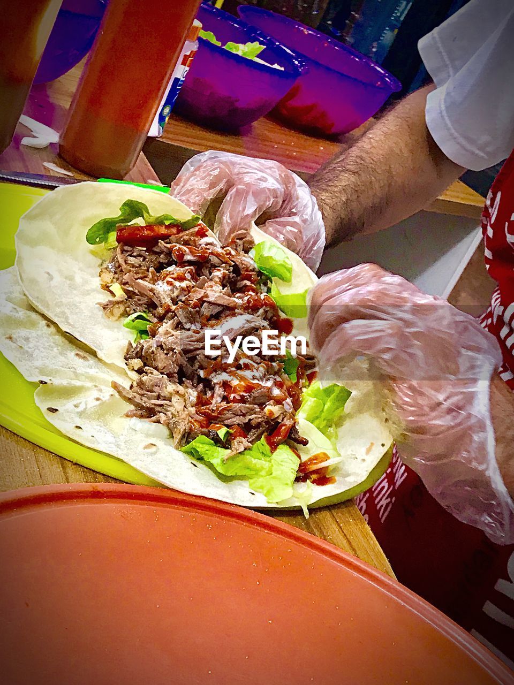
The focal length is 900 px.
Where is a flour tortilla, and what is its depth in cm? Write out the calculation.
Position in the image: (90, 374)
Edge pixels: (14, 268), (345, 498)
Size in pixels = √((345 - 14)² + (498 - 268)²) = 403 px
True size ≈ 28.2 cm
Depth = focal length · true size / size in pixels = 900 · 28.2 / 403 = 63.0 cm
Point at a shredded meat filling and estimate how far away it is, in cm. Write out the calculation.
Position in the image: (178, 341)
Edge pixels: (153, 244), (254, 442)
Size in pixels = √((254 - 153)² + (442 - 244)²) = 222 px
True size ≈ 16.2 cm
Depth = focal length · true size / size in pixels = 900 · 16.2 / 222 = 65.7 cm
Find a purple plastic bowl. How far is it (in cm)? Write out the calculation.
Position in the image: (324, 77)
Edge pixels: (243, 5), (368, 117)
Size in pixels = √((368 - 243)² + (117 - 5)²) = 168 px
True size ≈ 20.5 cm
Depth = focal length · true size / size in pixels = 900 · 20.5 / 168 = 109.8 cm
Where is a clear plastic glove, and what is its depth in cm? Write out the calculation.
Position in the image: (254, 199)
Edge pixels: (182, 168), (323, 232)
Size in pixels = √((323 - 182)² + (232 - 168)²) = 155 px
True size ≈ 13.2 cm
Depth = focal length · true size / size in pixels = 900 · 13.2 / 155 = 76.6 cm
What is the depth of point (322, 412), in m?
0.65
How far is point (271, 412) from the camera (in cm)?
62.6
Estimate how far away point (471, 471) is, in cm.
59.4
